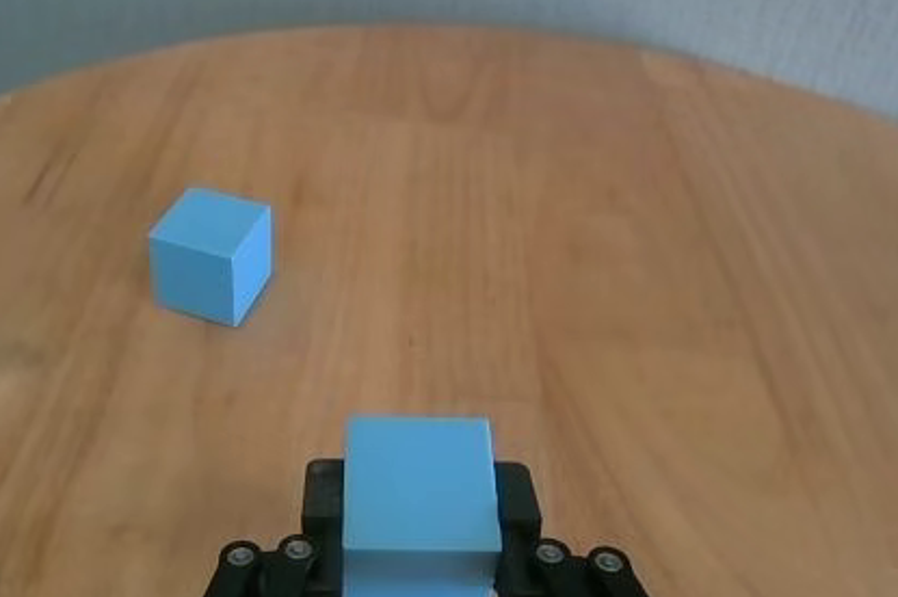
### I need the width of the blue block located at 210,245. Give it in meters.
0.042 m.

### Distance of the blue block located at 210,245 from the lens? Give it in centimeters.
26.8 cm.

